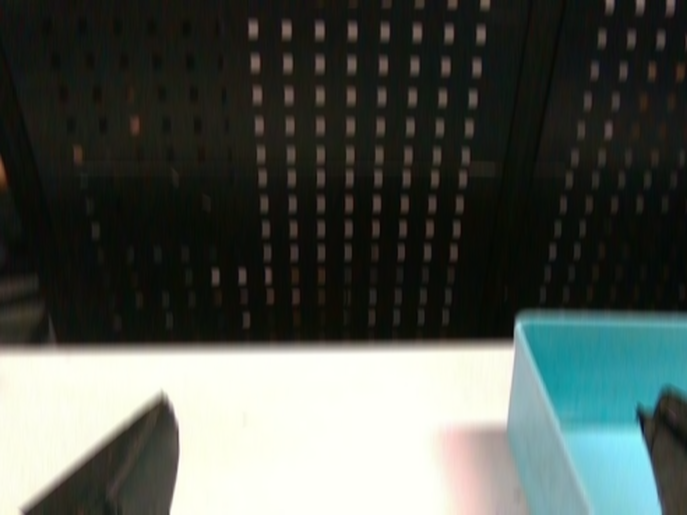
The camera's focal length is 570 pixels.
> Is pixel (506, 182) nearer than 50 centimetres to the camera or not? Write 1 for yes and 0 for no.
0
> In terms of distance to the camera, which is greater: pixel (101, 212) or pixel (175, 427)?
Pixel (101, 212).
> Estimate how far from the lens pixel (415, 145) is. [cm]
71.8 centimetres.
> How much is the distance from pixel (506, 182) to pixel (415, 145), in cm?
13.4 centimetres.
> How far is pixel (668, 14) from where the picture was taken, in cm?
66.1 centimetres.
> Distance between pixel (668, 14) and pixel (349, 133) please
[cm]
39.6 centimetres.
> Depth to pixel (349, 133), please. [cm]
70.5 centimetres.
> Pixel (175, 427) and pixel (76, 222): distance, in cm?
71.6 centimetres.
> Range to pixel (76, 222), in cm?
74.0 centimetres.
